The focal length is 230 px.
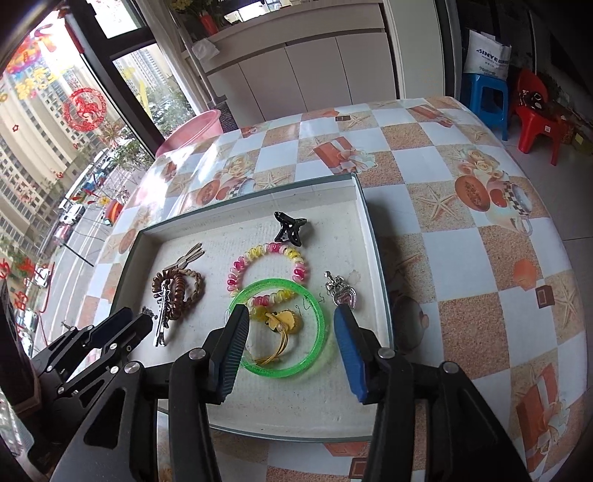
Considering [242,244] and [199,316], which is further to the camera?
[242,244]

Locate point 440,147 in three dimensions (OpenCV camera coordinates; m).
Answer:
(0.196, -0.138, 0.225)

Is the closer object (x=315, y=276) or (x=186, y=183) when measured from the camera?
(x=315, y=276)

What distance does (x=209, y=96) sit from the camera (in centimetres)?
113.4

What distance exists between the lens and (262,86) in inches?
43.49

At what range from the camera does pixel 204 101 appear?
1172 mm

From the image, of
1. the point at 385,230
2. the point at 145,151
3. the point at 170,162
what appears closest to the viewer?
the point at 385,230

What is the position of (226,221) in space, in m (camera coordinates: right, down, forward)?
(-0.074, -0.037, 0.254)

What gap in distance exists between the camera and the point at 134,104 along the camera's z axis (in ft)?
2.51

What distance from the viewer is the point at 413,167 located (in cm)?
22.4

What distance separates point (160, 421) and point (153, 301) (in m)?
0.14

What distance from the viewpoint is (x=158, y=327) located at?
19.5 centimetres

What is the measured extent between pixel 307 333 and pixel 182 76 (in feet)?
5.15

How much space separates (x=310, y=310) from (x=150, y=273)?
224 mm

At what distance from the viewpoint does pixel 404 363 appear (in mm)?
70

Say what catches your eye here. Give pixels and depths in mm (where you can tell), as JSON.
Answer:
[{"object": "pink-yellow coil bracelet", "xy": [267, 256]}, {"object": "heart pendant", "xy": [343, 293], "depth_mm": 169}, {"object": "shallow tray", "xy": [367, 231], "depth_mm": 173}, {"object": "yellow hair tie", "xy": [282, 321]}, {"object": "green bangle", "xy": [321, 334]}]

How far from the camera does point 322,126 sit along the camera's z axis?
0.33m

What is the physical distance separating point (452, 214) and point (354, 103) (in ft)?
4.40
